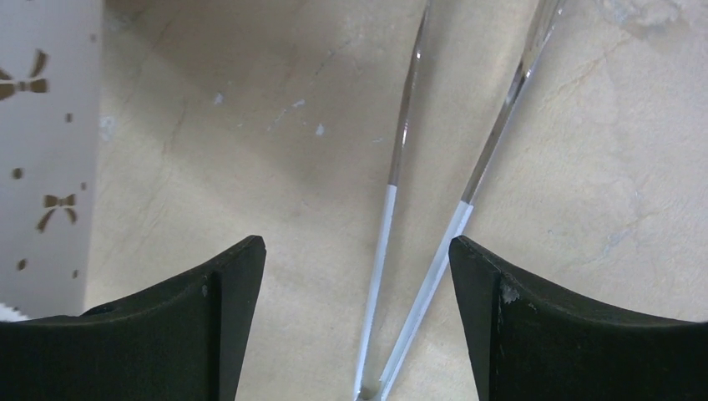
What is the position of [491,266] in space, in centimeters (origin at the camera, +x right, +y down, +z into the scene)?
(3.9, 1.8, 10.6)

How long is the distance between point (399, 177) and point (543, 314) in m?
0.154

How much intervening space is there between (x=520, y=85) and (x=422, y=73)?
2.27 inches

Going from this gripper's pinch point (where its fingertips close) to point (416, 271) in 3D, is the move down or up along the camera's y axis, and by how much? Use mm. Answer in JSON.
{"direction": "down", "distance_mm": 25}

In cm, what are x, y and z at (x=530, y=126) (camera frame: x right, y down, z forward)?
(10.0, -4.7, 21.2)

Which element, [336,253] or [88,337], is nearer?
[88,337]

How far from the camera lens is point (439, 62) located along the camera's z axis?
0.709ft

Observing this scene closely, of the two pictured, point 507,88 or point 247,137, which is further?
point 247,137

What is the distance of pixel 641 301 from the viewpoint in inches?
8.25

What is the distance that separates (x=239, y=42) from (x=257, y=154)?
7.3 cm

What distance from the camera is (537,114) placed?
21.1cm

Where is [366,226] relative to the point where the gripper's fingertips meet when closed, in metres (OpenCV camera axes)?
(0.005, -0.002, 0.078)

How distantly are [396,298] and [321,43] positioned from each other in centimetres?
16.6

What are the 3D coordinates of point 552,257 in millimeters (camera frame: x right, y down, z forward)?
(115, 31, 215)

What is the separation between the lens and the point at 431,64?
0.217m

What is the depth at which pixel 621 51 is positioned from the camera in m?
0.203

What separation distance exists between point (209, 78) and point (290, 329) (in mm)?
174

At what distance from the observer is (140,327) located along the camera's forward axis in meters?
0.066

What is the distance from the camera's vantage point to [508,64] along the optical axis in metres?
0.211

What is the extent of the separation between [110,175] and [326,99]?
160 millimetres

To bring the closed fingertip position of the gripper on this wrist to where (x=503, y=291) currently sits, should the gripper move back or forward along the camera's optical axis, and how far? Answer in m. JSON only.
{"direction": "back", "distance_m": 0.055}

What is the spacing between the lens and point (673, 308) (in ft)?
0.681

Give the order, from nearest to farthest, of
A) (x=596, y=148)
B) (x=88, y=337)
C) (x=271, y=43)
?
(x=88, y=337) → (x=596, y=148) → (x=271, y=43)

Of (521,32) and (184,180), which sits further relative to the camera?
(184,180)

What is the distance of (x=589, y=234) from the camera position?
0.211 m

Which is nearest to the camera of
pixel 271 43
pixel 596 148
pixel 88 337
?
pixel 88 337

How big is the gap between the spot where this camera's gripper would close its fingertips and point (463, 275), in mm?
44
